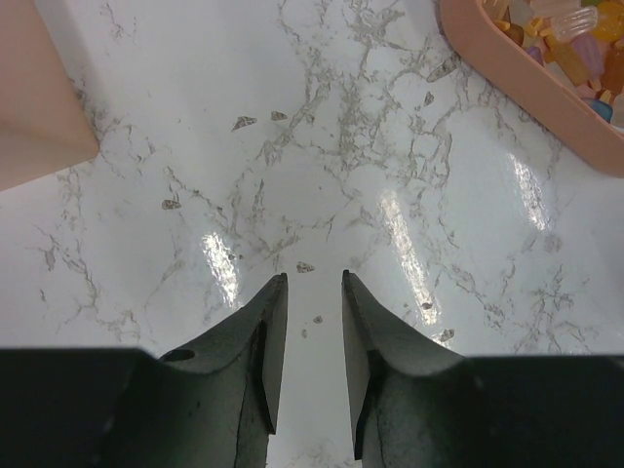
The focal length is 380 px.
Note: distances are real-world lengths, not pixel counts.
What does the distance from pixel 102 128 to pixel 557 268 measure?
0.29 meters

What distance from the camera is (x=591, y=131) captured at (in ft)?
0.70

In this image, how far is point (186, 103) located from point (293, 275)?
11.6 centimetres

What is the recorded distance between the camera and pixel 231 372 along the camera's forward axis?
0.06 metres

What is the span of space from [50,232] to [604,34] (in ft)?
1.14

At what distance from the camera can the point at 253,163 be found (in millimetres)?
222

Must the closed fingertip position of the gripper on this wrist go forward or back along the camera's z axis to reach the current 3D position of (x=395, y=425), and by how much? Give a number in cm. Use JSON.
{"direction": "back", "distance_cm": 9.2}

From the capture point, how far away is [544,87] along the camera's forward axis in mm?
204

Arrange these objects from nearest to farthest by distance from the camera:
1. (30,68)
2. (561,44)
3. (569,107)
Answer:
(30,68)
(569,107)
(561,44)

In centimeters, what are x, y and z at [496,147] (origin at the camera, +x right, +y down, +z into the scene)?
(11.4, -5.6, 24.2)

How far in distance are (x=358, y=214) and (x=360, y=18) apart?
116 millimetres

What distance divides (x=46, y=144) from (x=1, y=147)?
0.061 ft

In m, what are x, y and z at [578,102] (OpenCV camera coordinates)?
(0.138, -0.070, 0.200)

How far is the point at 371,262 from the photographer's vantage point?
23.8 cm

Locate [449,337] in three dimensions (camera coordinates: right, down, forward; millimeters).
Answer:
(87, 67, 250)

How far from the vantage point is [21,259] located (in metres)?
0.21

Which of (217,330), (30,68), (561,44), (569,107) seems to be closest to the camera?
(217,330)

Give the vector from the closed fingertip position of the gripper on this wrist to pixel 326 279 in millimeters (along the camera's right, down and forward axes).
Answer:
(7, 8, 85)

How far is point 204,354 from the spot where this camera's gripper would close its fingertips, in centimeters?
7.8

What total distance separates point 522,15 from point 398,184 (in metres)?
0.11

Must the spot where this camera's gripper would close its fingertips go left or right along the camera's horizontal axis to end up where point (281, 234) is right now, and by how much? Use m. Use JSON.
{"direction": "left", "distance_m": 0.020}

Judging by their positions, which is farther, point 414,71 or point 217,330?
point 414,71

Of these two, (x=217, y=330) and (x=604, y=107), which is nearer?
(x=217, y=330)

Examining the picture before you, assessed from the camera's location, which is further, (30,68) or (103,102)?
(103,102)

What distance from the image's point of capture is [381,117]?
230 millimetres

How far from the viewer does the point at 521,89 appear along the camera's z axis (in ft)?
0.71

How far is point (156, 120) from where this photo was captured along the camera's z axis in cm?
21.3
